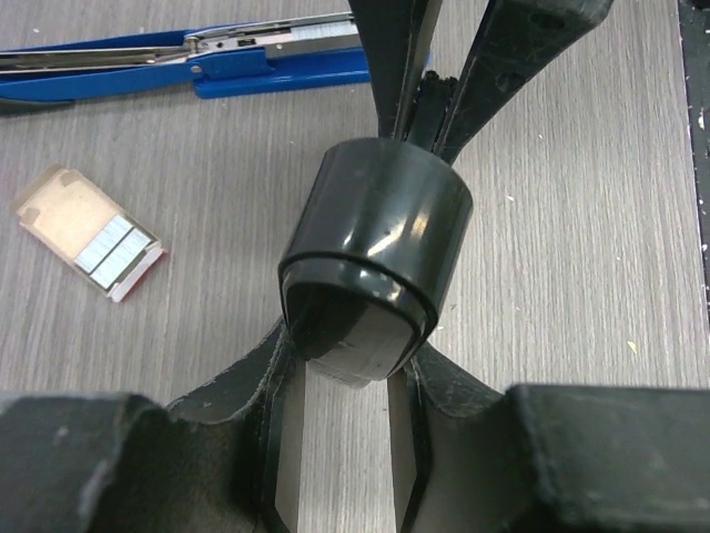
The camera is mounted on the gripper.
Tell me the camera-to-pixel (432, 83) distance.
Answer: 15.6 centimetres from the camera.
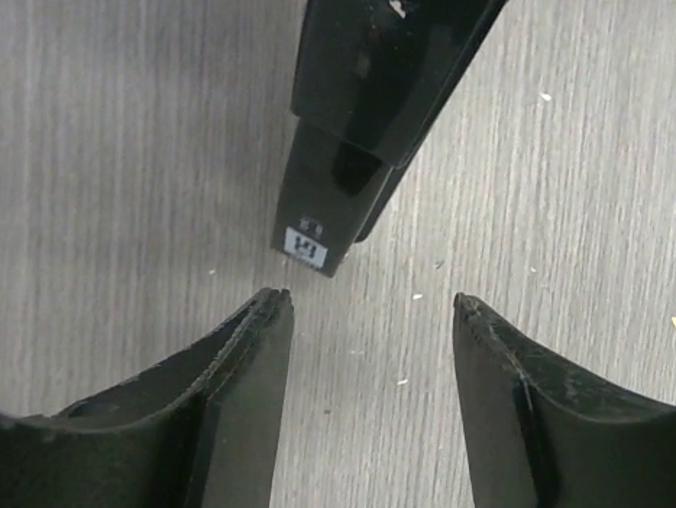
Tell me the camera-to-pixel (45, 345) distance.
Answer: 20.8 centimetres from the camera.
